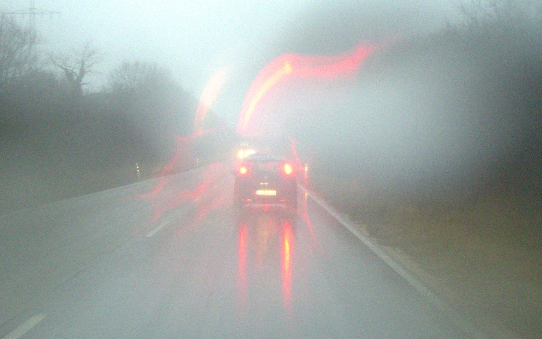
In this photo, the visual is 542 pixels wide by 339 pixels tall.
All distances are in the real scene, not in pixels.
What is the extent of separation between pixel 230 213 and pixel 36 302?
47.5 feet

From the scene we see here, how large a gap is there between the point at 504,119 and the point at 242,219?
8107 mm

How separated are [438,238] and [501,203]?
842 cm

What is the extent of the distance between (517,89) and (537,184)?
2650 mm

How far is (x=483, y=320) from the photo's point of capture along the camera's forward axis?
9219 millimetres

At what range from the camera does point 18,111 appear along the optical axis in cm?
3951

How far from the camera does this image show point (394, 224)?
19299 mm

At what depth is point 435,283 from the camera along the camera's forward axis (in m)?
11.9

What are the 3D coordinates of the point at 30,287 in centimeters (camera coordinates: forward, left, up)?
(1082, 267, -135)

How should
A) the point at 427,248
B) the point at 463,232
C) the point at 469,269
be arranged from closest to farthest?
the point at 469,269
the point at 427,248
the point at 463,232

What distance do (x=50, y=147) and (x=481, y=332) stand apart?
36.3m

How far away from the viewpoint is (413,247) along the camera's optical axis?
15612 millimetres

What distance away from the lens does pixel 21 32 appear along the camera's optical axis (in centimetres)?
4537

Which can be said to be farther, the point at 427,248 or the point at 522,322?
the point at 427,248

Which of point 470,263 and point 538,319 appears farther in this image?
point 470,263

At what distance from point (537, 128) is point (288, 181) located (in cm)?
636

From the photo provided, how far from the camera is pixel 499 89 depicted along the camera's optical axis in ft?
88.0

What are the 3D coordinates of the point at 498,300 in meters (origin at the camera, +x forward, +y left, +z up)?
(10.34, -2.45, -1.43)

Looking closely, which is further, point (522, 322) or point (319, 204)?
point (319, 204)

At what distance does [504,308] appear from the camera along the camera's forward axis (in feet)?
32.0

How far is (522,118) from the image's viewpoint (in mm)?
24426

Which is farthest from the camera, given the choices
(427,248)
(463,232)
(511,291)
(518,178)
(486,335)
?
(518,178)

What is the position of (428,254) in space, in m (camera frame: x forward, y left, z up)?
(14.72, -2.43, -1.34)
